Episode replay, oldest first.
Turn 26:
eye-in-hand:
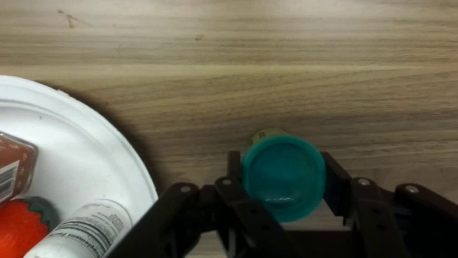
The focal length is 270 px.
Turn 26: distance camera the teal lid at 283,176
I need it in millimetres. 155mm
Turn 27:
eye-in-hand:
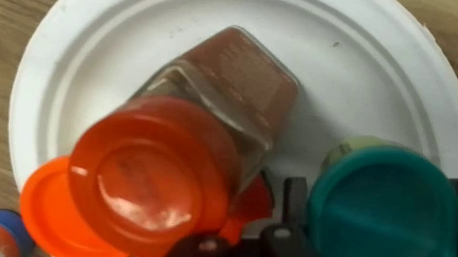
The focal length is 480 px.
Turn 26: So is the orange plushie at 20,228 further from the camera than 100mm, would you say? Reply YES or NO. YES
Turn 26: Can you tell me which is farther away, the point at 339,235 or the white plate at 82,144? the white plate at 82,144
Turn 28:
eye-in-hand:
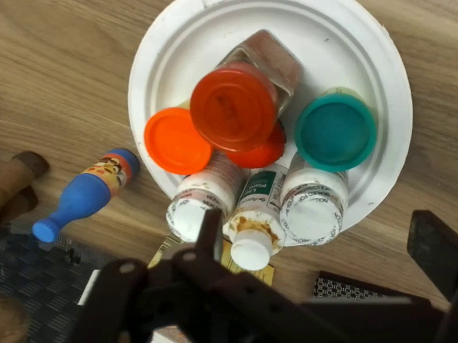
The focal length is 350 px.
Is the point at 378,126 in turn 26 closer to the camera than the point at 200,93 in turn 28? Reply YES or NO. NO
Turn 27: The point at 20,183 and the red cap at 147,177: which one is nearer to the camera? the red cap at 147,177
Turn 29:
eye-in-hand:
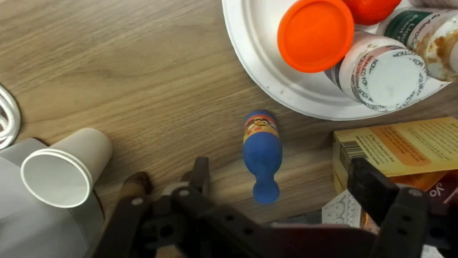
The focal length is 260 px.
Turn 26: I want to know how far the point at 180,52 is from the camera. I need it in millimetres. 190mm
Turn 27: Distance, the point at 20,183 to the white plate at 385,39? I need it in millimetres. 187mm
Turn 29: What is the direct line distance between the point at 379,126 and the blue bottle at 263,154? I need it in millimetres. 137mm
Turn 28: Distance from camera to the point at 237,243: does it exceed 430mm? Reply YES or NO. NO
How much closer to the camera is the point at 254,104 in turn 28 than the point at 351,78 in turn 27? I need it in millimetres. 41mm
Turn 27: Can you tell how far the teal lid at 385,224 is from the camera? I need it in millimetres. 150mm
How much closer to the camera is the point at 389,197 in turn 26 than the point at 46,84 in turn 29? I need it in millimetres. 146mm
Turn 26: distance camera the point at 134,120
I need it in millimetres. 202mm
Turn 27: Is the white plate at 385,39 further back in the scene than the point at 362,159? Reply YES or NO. YES
